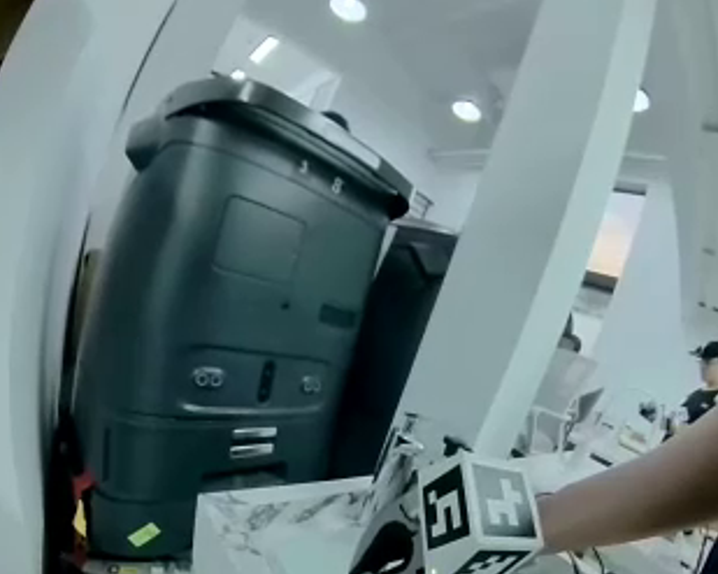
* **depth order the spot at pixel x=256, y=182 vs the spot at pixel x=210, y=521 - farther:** The spot at pixel x=256, y=182.
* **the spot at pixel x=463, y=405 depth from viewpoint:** 28 inches.
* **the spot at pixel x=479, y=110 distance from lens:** 199 inches.
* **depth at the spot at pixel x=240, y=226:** 24 inches.
